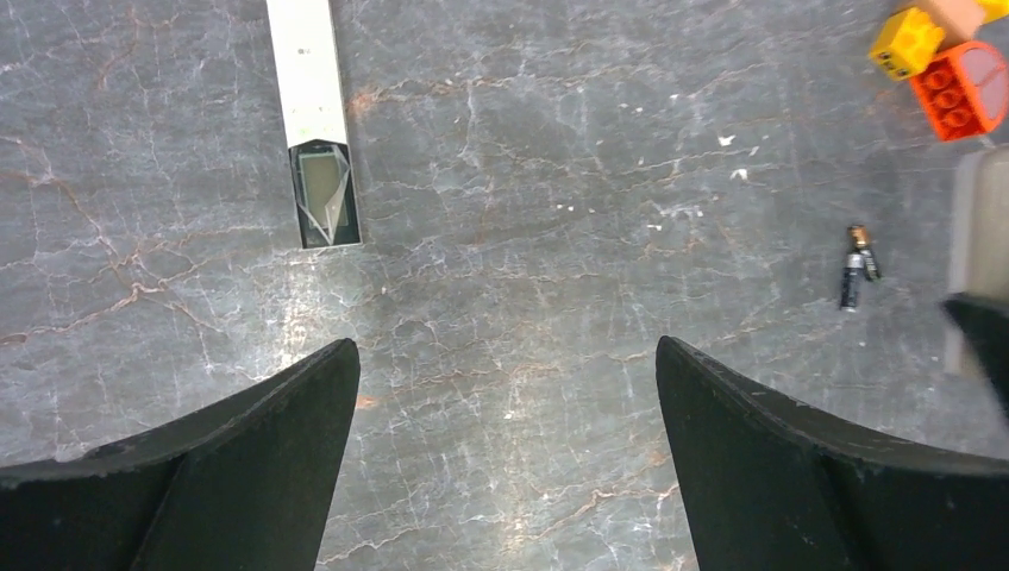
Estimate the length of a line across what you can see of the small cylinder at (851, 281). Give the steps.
Actual span ≈ 4.2 cm
Edge pixels: (846, 311), (856, 252)
Span in the image = √((856 - 846)² + (311 - 252)²) = 60 px
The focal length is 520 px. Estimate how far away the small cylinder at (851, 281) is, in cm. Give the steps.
Depth = focal length × actual span / span in the image = 520 × 4.2 / 60 = 36.4 cm
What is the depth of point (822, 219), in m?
0.360
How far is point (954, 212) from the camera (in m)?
0.388
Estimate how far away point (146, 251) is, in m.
0.263
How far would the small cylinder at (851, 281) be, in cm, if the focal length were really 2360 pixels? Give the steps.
Depth = focal length × actual span / span in the image = 2360 × 4.2 / 60 = 165.2 cm
